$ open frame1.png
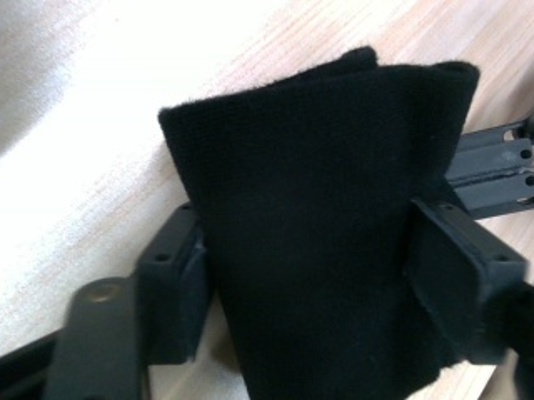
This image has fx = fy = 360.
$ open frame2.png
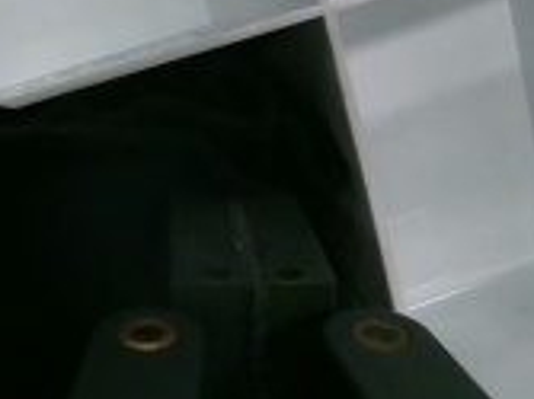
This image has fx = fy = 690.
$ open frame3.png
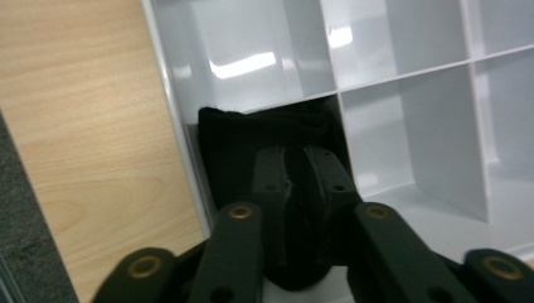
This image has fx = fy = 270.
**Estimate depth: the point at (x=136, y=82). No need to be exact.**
~153 millimeters

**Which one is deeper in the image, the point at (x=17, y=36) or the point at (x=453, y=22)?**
the point at (x=17, y=36)

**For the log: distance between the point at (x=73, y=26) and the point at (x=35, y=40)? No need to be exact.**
~21 millimeters

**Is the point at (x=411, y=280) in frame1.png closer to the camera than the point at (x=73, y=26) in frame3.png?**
yep

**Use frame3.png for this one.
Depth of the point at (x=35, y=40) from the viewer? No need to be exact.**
~143 millimeters

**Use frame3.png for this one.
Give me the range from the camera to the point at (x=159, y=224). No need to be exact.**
~165 millimeters

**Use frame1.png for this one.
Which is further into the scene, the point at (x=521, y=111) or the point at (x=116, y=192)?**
the point at (x=521, y=111)

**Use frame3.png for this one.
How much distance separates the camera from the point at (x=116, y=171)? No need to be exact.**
~158 millimeters

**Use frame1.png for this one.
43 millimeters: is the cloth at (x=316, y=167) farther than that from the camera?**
yep

